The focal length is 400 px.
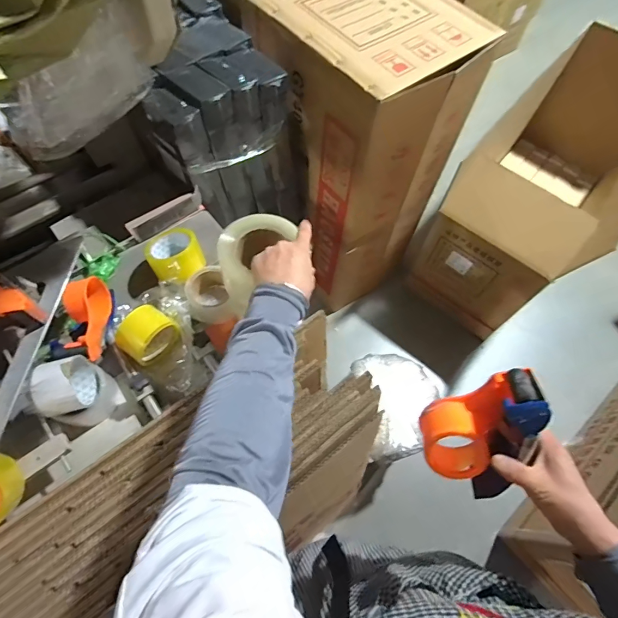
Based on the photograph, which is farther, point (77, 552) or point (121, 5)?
point (77, 552)

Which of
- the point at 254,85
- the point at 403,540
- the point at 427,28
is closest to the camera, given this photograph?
the point at 254,85

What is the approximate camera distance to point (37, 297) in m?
0.666

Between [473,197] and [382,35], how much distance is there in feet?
1.904

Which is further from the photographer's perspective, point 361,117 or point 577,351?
point 577,351

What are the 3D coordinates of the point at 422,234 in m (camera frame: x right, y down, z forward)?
(0.426, -0.280, 1.504)

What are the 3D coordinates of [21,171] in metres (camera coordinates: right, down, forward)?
(-0.772, -0.368, 1.072)

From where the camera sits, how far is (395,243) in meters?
1.437

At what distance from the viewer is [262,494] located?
339 millimetres

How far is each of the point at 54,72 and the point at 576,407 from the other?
2199 mm

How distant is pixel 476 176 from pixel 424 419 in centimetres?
103.2

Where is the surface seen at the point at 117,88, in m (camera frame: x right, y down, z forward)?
(-0.287, -0.331, 0.599)

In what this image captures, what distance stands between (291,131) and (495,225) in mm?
704

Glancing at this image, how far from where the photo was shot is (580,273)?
1.781m

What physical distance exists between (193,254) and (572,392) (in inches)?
73.83

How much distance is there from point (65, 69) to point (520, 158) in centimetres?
199.6

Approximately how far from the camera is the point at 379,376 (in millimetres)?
1182

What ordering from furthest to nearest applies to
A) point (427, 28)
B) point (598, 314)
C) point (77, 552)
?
point (598, 314)
point (427, 28)
point (77, 552)

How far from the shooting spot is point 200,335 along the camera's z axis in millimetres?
689

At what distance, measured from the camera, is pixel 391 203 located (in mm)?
1163

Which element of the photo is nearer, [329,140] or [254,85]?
[254,85]

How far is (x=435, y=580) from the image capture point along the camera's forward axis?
17.78 inches

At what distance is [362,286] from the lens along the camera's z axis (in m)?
1.552
